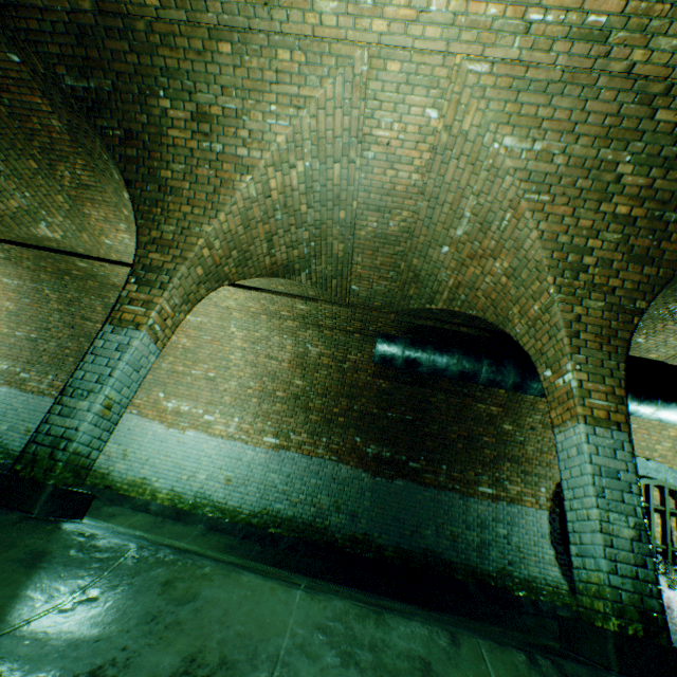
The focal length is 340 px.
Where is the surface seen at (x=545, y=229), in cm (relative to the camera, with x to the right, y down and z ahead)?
(227, -120, 371)

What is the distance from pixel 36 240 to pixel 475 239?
8.64 metres

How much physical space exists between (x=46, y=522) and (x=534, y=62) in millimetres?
5523

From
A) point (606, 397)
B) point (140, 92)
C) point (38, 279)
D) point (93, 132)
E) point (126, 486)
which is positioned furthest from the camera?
point (38, 279)

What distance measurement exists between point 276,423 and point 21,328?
739cm

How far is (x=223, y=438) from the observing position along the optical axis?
26.3ft

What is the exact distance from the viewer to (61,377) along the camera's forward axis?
867 cm

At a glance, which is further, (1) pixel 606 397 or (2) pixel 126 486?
(2) pixel 126 486

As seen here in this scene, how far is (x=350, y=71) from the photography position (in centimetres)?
341

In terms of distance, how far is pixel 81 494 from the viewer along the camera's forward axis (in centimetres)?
314

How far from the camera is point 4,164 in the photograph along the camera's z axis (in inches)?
209

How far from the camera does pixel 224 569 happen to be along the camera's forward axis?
246cm

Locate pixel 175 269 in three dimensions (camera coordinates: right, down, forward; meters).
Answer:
(-1.94, -0.82, 4.02)

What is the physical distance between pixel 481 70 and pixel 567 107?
35.5 inches

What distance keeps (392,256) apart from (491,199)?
5.82 ft

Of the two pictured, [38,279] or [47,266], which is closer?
[47,266]

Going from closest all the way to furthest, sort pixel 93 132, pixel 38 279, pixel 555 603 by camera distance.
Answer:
pixel 93 132 → pixel 555 603 → pixel 38 279

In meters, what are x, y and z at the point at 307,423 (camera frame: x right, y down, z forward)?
(-0.75, 2.06, 8.17)

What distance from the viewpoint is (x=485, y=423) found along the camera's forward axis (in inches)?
312

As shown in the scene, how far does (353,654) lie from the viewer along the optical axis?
78.1 inches

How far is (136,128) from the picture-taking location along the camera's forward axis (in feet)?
13.2

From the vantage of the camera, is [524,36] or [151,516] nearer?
[524,36]

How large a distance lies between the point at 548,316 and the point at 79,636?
4.61 m
